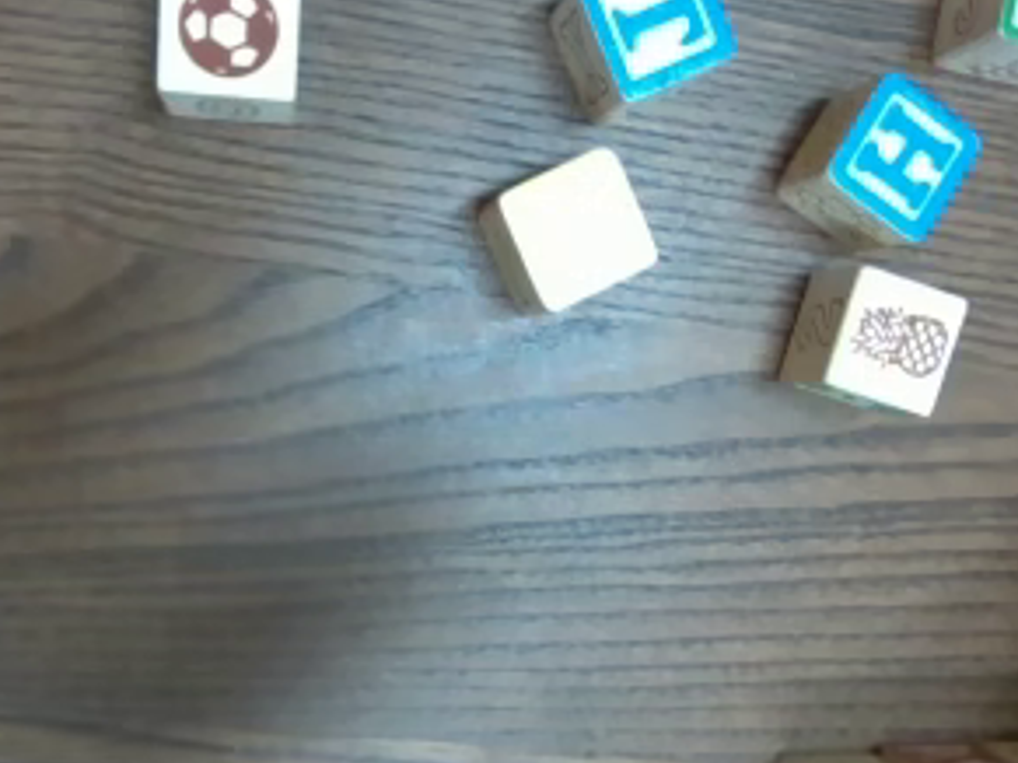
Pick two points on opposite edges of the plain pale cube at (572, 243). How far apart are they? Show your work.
Physical size ≈ 3.0 cm
Endpoints: (542, 177), (596, 295)
Size in pixels = sqrt((596 - 542)^2 + (295 - 177)^2) = 130 px
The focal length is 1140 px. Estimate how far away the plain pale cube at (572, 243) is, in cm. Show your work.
Depth = focal length * physical size / size in pixels = 1140 * 3.0 / 130 = 26.3 cm
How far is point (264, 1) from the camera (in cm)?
24.9
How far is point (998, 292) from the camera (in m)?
0.314
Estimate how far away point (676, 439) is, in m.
0.307
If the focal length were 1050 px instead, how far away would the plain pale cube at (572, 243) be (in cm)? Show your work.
Depth = focal length * physical size / size in pixels = 1050 * 3.0 / 130 = 24.2 cm
